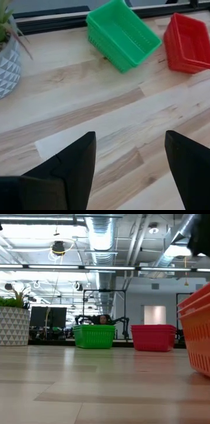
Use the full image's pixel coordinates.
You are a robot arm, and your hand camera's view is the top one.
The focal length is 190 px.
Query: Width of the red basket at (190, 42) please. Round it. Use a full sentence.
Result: From the image, the width of the red basket at (190, 42) is estimated at 13 cm.
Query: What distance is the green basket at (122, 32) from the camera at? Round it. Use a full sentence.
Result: The green basket at (122, 32) sits 50 cm from the camera.
